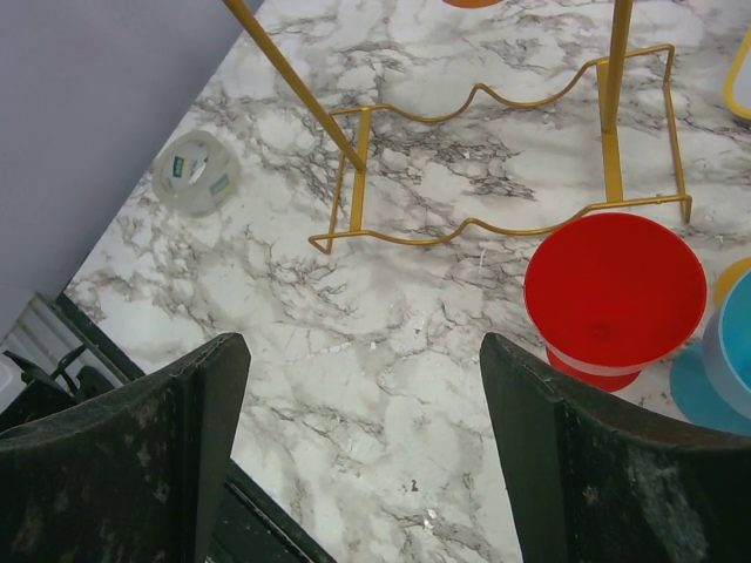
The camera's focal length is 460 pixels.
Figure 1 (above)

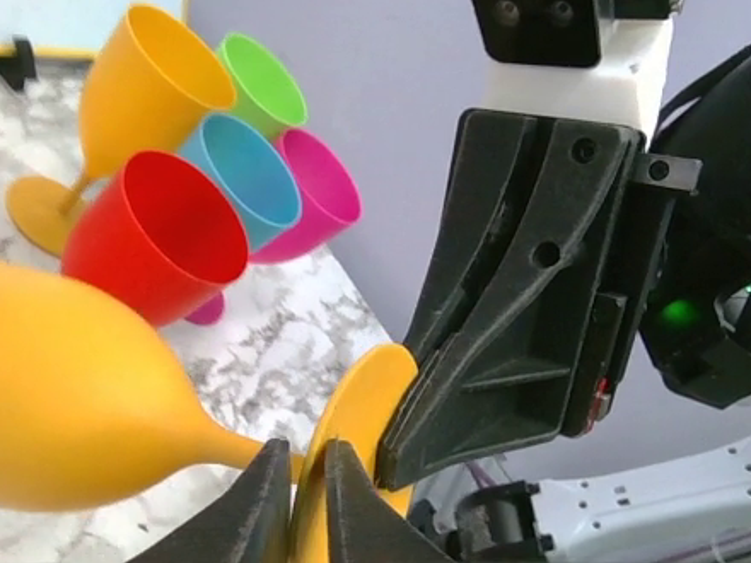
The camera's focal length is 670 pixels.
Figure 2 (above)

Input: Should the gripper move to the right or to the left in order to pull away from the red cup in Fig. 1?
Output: Left
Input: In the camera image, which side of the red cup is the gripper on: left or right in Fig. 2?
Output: Right
